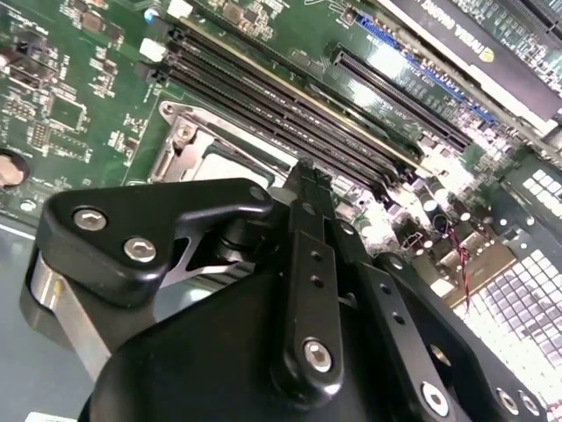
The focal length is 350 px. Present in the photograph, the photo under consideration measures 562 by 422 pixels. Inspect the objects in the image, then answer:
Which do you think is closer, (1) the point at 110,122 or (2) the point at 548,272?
(1) the point at 110,122

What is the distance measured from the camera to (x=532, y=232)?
202 millimetres

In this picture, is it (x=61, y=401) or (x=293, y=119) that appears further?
(x=61, y=401)

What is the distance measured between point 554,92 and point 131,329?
138 millimetres

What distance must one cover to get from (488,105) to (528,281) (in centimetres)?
20.4

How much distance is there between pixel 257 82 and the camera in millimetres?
170

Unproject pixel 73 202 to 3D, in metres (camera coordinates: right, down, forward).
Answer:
(-0.044, -0.001, 0.075)

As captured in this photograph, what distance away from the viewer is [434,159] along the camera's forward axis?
0.20 metres

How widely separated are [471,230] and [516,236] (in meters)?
0.02

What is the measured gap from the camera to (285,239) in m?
0.10

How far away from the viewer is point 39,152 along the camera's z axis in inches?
7.60

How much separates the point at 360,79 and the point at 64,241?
143 millimetres

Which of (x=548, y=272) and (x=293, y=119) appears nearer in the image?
(x=293, y=119)

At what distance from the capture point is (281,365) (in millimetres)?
61

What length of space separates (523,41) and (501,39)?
11 millimetres

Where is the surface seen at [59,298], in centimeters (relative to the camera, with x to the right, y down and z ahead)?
(-4.7, 1.9, 7.3)

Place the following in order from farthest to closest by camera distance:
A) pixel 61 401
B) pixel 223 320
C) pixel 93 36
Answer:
pixel 61 401 > pixel 93 36 > pixel 223 320

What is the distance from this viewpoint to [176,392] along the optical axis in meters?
0.05

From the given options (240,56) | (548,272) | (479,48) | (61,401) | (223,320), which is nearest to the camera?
(223,320)

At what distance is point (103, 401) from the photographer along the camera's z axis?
5.0cm

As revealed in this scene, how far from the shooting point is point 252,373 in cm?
6.2

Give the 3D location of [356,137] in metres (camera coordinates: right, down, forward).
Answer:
(0.042, -0.039, 0.190)

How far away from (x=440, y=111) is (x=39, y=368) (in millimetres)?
372
